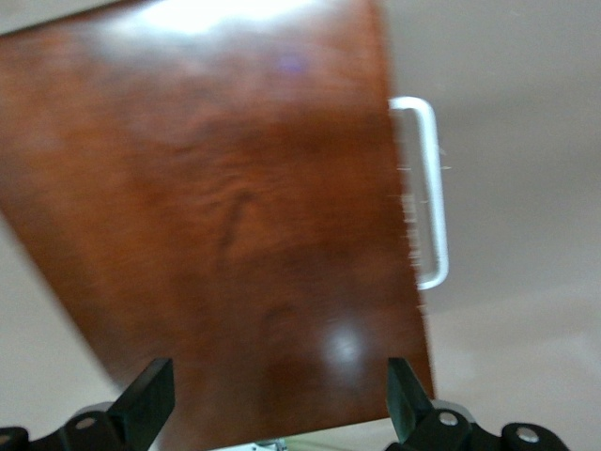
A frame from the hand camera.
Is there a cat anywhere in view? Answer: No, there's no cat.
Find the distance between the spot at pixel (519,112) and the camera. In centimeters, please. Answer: About 41.2 cm.
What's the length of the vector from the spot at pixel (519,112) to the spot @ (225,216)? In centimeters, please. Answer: About 36.8 cm.
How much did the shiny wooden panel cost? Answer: The photo can't tell us what the panel cost.
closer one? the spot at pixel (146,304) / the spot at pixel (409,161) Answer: The spot at pixel (146,304).
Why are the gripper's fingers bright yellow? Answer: They aren't yellow; they're black.
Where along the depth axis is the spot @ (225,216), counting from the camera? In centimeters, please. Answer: About 23.6 cm.
